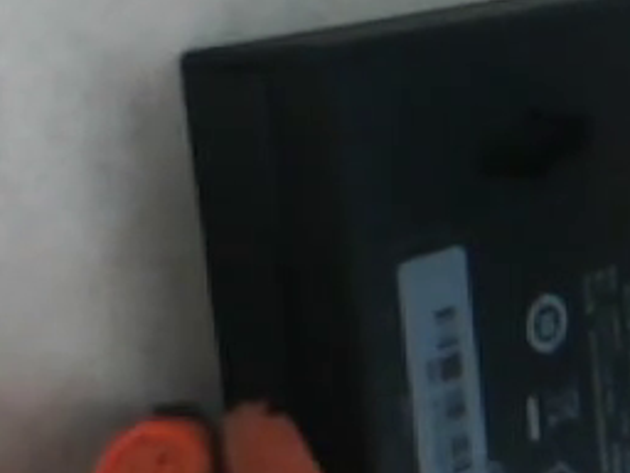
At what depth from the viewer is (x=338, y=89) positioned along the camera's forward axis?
109 mm

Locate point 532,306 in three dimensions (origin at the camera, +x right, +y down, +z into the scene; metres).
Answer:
(0.022, 0.007, 0.127)

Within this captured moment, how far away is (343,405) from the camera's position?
117 mm

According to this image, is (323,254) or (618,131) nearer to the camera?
(323,254)

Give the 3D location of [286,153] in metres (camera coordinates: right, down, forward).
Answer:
(-0.003, -0.008, 0.114)

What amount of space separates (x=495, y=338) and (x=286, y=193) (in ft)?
0.087

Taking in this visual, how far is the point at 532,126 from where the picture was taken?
12.5 cm

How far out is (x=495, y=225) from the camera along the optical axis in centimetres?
12.2

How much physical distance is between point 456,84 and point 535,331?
2.8 cm

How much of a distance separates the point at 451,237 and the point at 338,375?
1.7cm

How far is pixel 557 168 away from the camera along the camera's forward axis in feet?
0.420

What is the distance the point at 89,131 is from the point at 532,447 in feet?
0.186

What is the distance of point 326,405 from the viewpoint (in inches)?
4.67

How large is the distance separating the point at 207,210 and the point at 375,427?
0.030 m

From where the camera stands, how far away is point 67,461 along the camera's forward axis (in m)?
0.127

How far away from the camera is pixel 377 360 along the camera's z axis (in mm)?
114

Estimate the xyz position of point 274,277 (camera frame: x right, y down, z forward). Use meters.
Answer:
(-0.004, 0.004, 0.120)

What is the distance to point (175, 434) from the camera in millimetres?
107
